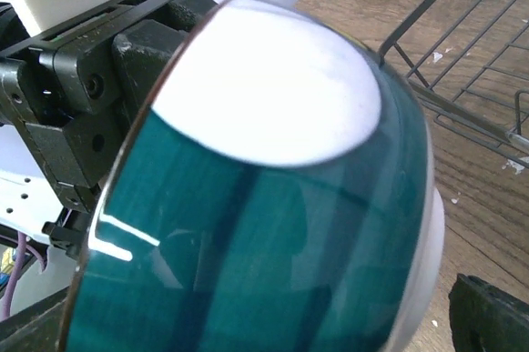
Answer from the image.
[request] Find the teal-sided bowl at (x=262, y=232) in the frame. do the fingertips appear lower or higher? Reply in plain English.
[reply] In the frame, the fingertips appear lower than the teal-sided bowl at (x=262, y=232).
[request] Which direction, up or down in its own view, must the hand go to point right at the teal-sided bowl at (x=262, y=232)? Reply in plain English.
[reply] I'd say up.
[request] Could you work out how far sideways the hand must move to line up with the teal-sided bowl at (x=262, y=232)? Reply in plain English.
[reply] My estimate is 4 mm to the left.
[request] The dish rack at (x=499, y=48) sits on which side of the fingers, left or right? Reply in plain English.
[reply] Right.
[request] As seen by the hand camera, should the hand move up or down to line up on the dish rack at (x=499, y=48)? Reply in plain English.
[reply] Up, in the image.
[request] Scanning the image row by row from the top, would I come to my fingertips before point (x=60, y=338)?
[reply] Yes.
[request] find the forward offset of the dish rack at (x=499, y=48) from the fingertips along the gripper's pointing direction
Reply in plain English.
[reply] 308 mm or so.
